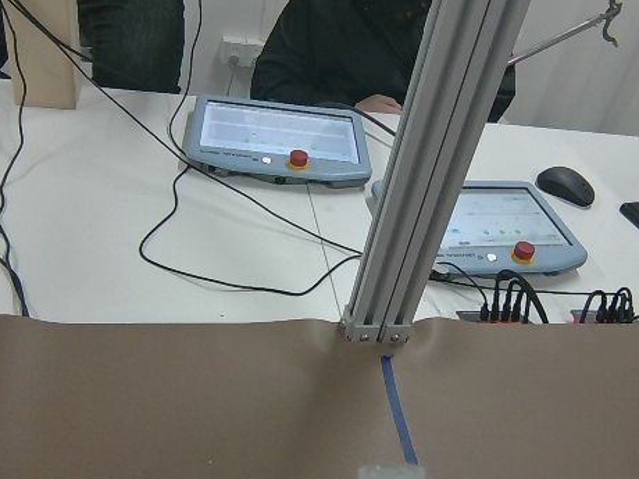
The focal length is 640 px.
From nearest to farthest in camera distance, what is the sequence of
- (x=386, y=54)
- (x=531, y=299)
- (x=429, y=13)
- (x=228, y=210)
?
(x=429, y=13)
(x=531, y=299)
(x=228, y=210)
(x=386, y=54)

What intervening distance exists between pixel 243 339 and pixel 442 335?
208mm

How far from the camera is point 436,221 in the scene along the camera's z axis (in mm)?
563

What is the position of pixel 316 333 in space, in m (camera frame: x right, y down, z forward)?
(-0.003, 0.094, 0.641)

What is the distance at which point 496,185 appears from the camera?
108.7cm

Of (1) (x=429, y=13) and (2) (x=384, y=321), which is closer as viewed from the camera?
(1) (x=429, y=13)

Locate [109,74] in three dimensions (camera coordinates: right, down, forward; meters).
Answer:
(-0.389, -0.306, 1.229)

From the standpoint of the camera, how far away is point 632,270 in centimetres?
101.8

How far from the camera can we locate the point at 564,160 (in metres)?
1.283

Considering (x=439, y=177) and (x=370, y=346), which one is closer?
(x=439, y=177)

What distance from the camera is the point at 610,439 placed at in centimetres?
60.0

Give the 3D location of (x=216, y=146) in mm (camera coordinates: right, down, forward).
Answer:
(-164, -148, 1046)

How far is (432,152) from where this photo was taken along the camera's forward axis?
0.516 meters

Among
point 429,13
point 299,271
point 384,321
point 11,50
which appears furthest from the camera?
point 11,50

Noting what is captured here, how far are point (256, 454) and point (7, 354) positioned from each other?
0.234m

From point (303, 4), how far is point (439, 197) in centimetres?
99.4

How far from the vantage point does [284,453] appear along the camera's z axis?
20.94 inches

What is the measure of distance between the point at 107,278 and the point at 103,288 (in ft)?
0.060

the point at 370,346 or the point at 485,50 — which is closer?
the point at 485,50

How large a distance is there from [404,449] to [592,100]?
2.388 metres

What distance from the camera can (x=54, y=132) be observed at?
1050 mm

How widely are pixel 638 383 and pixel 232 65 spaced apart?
209.7 cm

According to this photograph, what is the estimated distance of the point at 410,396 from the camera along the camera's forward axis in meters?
0.602
